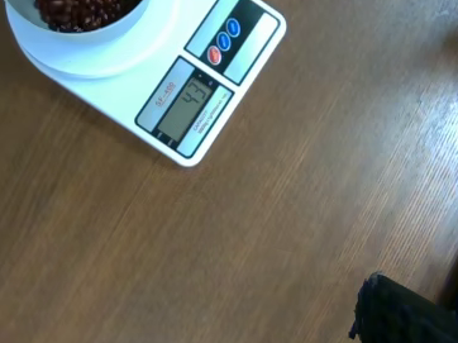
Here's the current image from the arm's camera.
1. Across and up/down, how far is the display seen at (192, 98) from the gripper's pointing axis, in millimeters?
Move 17 mm right and 39 mm down.
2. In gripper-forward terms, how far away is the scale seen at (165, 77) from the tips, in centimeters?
25.8 cm more.
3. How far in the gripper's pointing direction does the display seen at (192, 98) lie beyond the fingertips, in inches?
Approximately 9.9 in.
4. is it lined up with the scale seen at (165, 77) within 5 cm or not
Yes.
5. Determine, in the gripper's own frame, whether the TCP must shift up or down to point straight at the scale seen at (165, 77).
It's down.
